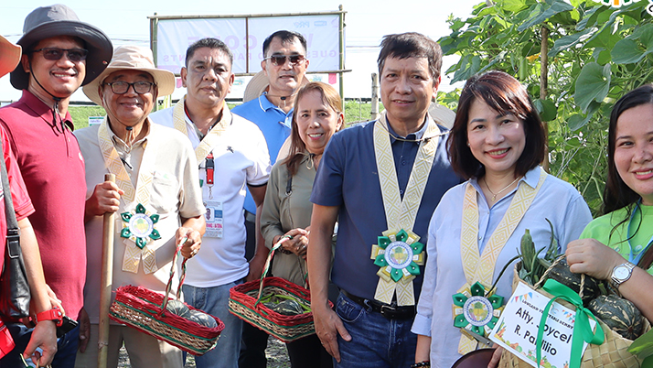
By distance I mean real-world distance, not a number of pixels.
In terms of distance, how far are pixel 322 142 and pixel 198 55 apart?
0.94m

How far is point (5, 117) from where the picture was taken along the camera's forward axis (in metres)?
2.83

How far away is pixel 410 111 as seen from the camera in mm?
3047

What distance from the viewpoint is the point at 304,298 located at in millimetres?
3628

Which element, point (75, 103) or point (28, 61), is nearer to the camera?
point (28, 61)

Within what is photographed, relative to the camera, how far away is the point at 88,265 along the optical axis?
3.24 metres

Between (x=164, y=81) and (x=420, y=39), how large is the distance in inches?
49.8

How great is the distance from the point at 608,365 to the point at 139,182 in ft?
7.11

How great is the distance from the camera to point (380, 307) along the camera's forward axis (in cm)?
293

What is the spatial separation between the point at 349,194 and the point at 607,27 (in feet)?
3.72

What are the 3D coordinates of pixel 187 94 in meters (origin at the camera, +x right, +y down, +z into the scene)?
(-0.81, -0.51, 4.17)

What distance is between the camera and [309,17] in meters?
11.5

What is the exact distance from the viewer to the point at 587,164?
3.60 meters

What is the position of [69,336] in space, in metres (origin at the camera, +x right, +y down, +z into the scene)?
(-1.11, 0.66, 2.98)

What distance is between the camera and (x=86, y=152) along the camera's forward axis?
3.32 m

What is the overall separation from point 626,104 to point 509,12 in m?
1.83

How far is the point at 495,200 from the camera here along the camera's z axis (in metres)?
2.69

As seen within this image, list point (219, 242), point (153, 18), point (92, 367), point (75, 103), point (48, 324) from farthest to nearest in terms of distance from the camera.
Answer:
point (75, 103)
point (153, 18)
point (219, 242)
point (92, 367)
point (48, 324)

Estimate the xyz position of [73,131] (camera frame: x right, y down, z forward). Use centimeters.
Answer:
(-114, -24, 317)

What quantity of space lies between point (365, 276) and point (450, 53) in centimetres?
168

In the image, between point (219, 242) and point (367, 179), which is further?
point (219, 242)

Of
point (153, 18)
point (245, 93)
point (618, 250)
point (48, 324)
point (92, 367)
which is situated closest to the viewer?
point (618, 250)

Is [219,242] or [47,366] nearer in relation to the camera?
[47,366]
